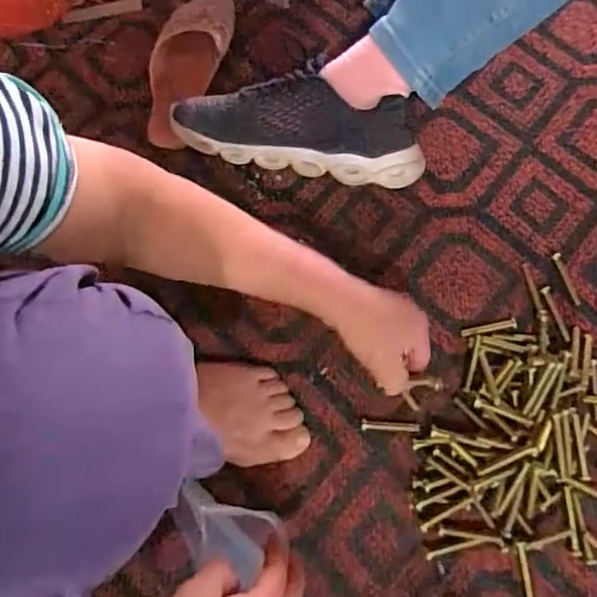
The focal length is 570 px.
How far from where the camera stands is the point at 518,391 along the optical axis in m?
0.535

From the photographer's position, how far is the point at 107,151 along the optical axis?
15.17 inches

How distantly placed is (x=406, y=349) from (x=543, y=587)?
22.7 centimetres

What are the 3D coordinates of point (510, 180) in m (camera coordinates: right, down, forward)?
(0.227, -0.128, 0.581)

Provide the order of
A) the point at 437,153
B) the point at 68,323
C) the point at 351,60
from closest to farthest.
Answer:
the point at 68,323, the point at 351,60, the point at 437,153

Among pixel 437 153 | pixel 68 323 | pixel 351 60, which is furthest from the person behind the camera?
pixel 437 153

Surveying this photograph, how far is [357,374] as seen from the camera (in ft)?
1.877

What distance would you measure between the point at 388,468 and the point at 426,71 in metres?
0.371

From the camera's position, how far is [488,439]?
1.732ft

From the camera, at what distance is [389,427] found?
0.558 meters

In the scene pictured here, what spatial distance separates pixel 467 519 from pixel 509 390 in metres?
0.114

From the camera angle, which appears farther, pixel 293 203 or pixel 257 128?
pixel 293 203

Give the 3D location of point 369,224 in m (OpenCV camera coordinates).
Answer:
(0.078, -0.083, 0.602)

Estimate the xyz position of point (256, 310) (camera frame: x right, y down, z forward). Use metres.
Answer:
(-0.039, 0.005, 0.592)

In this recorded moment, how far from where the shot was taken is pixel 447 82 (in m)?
0.544

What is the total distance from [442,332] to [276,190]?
0.752ft

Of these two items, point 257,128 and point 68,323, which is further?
point 257,128

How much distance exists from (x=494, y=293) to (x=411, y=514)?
212 millimetres

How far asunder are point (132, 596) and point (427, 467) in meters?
0.276

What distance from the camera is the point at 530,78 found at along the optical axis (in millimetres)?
602

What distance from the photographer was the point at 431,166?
0.599 m

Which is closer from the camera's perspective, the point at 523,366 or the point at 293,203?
the point at 523,366

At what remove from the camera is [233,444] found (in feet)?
1.822
